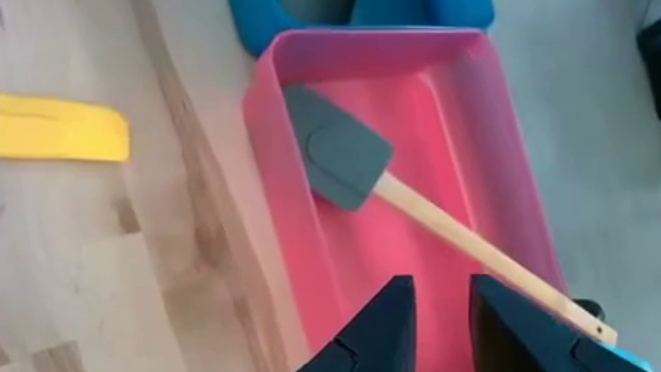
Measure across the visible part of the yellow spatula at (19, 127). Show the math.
Physical size ≈ 3.1 cm
Endpoints: (18, 158), (20, 97)
Size in pixels = sqrt((20 - 18)^2 + (158 - 97)^2) = 61 px
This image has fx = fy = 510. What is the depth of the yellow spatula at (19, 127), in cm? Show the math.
Depth = focal length * physical size / size in pixels = 510 * 3.1 / 61 = 25.9 cm
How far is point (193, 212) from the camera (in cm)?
29.3
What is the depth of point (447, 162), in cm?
42.0
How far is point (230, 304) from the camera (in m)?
0.297
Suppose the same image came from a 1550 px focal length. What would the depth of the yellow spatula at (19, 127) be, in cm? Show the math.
Depth = focal length * physical size / size in pixels = 1550 * 3.1 / 61 = 78.8 cm
